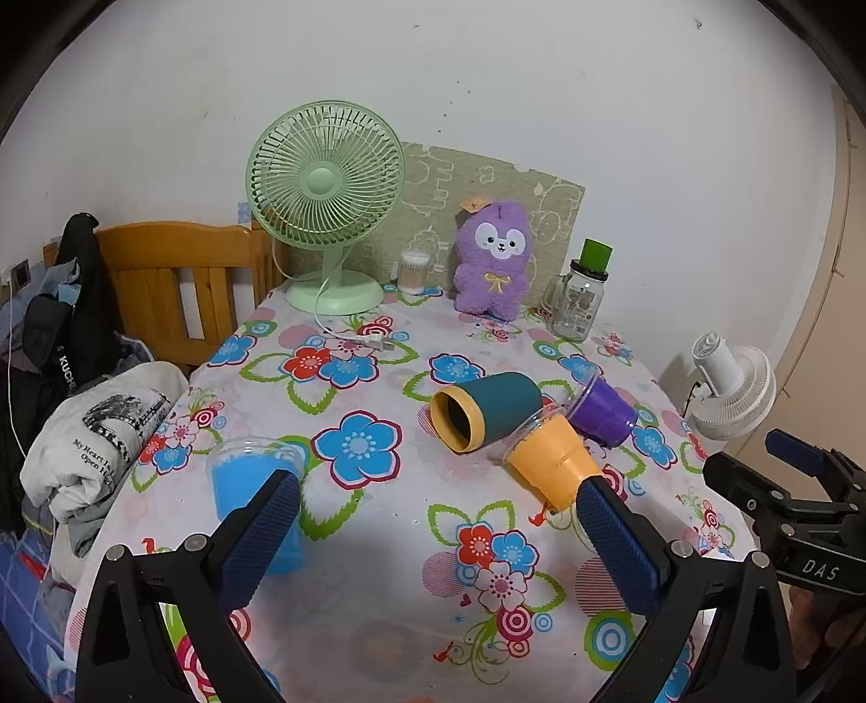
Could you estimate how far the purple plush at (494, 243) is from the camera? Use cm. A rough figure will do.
That's 54 cm.
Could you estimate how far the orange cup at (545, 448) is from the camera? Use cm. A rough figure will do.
That's 27 cm.
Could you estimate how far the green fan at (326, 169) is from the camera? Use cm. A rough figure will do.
That's 34 cm.
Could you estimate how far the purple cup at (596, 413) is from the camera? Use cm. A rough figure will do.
That's 34 cm.
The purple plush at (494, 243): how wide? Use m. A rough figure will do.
I'd estimate 0.12 m.
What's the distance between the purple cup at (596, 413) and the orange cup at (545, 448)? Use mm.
~115 mm
